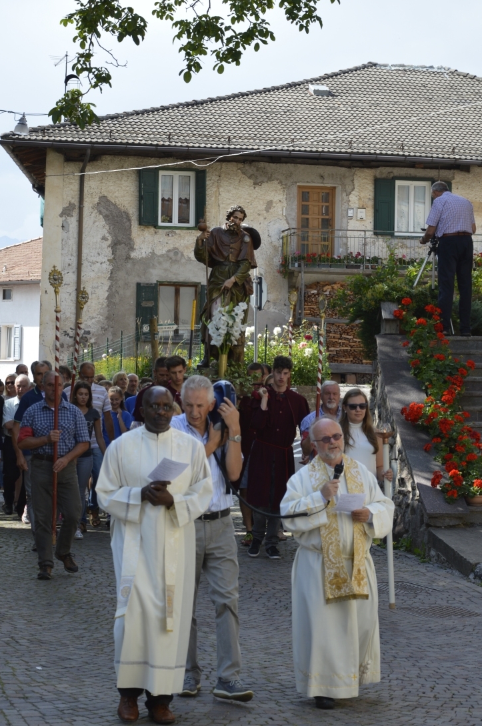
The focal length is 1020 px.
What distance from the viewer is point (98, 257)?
1157 inches

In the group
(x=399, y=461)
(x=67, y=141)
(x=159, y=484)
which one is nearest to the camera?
(x=159, y=484)

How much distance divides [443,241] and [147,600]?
30.9 ft

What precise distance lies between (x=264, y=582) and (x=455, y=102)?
95.6ft

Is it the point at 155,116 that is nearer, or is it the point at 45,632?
the point at 45,632

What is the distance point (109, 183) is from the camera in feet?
96.7

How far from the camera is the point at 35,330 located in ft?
148

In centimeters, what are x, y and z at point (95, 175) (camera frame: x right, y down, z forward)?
(-419, -539, 2943)

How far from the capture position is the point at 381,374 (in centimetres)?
1332

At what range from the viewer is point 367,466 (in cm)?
776

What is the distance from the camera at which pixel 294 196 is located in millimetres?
30265

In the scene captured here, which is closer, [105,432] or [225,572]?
[225,572]

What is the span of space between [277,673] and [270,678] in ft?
0.49

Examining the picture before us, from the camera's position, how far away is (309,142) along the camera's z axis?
30.4 m

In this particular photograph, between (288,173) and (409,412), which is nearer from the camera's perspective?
(409,412)

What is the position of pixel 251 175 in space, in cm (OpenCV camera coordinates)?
(31, -551, 3013)

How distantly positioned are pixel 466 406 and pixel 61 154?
19.6 meters

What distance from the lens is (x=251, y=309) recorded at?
2877 centimetres

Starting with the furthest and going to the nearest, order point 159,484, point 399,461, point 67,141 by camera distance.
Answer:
point 67,141, point 399,461, point 159,484

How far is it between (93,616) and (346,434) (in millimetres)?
2424

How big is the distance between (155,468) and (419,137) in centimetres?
2774

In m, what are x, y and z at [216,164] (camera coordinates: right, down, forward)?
(-0.72, -5.78, 29.88)

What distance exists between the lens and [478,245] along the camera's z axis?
30766 millimetres
